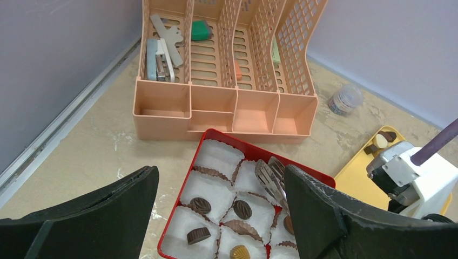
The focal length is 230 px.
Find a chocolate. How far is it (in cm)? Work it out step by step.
Pixel: (199, 234)
Endpoints: (187, 239), (208, 230)
Size in pixels = √((208 - 187)² + (239 - 230)²) = 23 px
True size ≈ 3.3 cm
Depth = focal length × true size / size in pixels = 230 × 3.3 / 23 = 33.0 cm
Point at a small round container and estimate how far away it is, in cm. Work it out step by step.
Pixel: (347, 98)
Endpoints: (333, 111), (359, 89)
Size in pixels = √((359 - 333)² + (111 - 89)²) = 34 px
True size ≈ 7.5 cm
Depth = focal length × true size / size in pixels = 230 × 7.5 / 34 = 50.7 cm
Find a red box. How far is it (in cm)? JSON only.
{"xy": [255, 153], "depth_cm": 40.8}
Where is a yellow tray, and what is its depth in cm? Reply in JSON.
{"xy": [355, 184], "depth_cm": 48.7}
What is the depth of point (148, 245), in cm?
33.9
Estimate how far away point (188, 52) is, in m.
0.417
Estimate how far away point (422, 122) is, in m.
0.644
